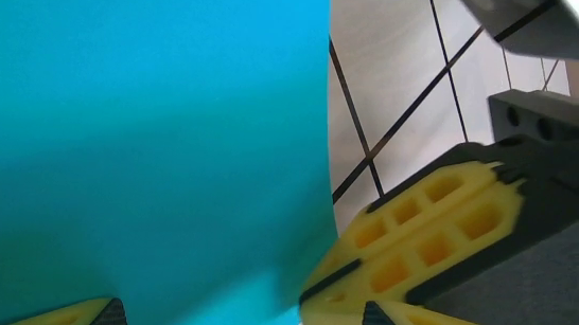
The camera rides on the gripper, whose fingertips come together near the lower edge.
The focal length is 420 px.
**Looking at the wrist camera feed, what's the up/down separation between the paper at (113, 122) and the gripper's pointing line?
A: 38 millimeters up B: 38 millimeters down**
A

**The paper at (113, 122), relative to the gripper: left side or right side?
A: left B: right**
A

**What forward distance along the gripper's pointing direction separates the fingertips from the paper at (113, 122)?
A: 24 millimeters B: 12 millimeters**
A

